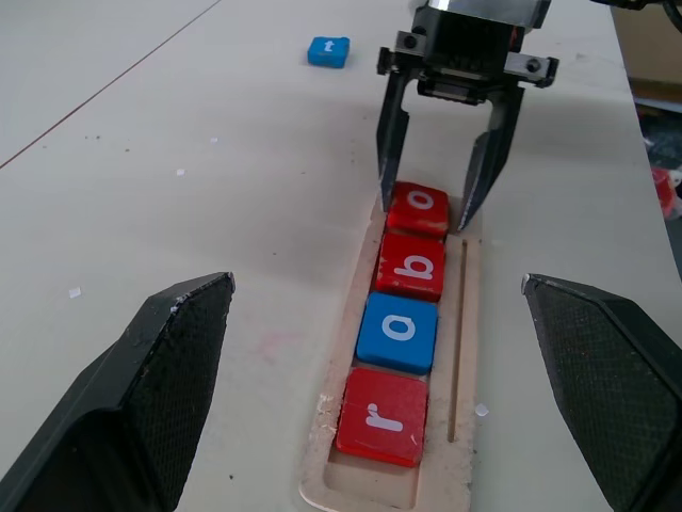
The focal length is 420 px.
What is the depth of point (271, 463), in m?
0.15
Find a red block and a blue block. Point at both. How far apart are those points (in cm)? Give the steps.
Red block: pixel (385, 404), depth ≈ 15.9 cm
Blue block: pixel (396, 338), depth ≈ 17.7 cm
Difference across the image ≈ 2.3 cm
Depth difference = 17.7 - 15.9 = 1.8 cm
Total distance = sqrt(difference across the image^2 + depth difference^2) = sqrt(2.3^2 + 1.8^2) = 2.9 cm
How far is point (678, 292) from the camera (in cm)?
21.5
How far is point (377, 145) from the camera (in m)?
0.22
